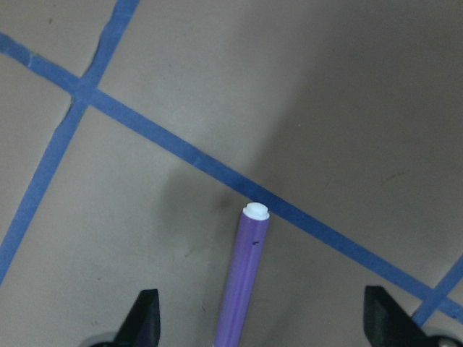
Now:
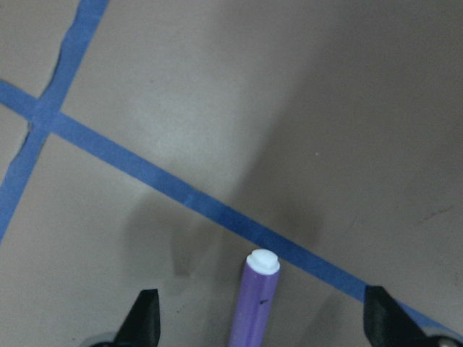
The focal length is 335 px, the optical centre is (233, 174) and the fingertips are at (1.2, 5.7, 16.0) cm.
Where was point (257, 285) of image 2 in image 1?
[251, 229]
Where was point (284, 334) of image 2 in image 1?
[273, 275]
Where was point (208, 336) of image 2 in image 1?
[210, 278]
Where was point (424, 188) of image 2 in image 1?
[386, 154]
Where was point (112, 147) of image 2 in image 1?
[137, 117]
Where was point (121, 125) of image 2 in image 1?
[145, 99]
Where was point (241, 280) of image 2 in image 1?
[238, 228]
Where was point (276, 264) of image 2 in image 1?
[267, 213]
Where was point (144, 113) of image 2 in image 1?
[163, 90]
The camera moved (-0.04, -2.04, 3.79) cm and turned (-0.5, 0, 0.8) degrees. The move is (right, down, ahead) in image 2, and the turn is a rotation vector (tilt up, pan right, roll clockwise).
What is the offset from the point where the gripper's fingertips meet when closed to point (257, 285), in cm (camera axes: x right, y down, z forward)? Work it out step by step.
In image 1: (251, 229)
Lens distortion: small
Corrected for the turn = (251, 229) rotated by (0.5, 0, -0.8) degrees = (252, 226)
Disparity in y = 226 - 285 = -59 px
Pixels from centre = 226 - 174 = 52 px
Depth = (focal length * move down - pixels from centre * move ahead) / disparity = (335 * (-2.04) - 52 * 3.79) / (-59) = (-683.4 - 197.08) / (-59) = -880.48 / (-59) = 14.9 cm
Right of the camera = (x - centre x) * depth / focal length = (257 - 233) * 14.9 / 335 = 1.1 cm
Down from the camera = (y - centre y) * depth / focal length = (285 - 174) * 14.9 / 335 = 4.9 cm
From the fingertips = (right, down, depth) - fingertips = (1.1, 4.9, 14.9) - (1.2, 5.7, 16.0) = (-0.1, -0.8, -1.1) cm
Would closing now pinch that exact spot? yes
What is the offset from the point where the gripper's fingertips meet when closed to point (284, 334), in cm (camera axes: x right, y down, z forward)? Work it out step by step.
In image 1: (273, 275)
Lens distortion: small
Corrected for the turn = (273, 275) rotated by (0.5, 0, -0.8) degrees = (274, 271)
Disparity in y = 271 - 334 = -63 px
Pixels from centre = 271 - 174 = 97 px
Depth = (focal length * move down - pixels from centre * move ahead) / disparity = (335 * (-2.04) - 97 * 3.79) / (-63) = (-683.4 - 367.63) / (-63) = -1051.03 / (-63) = 16.7 cm
Right of the camera = (x - centre x) * depth / focal length = (284 - 233) * 16.7 / 335 = 2.5 cm
Down from the camera = (y - centre y) * depth / focal length = (334 - 174) * 16.7 / 335 = 8.0 cm
From the fingertips = (right, down, depth) - fingertips = (2.5, 8.0, 16.7) - (1.2, 5.7, 16.0) = (1.3, 2.3, 0.7) cm
Would closing now pinch that exact spot? no
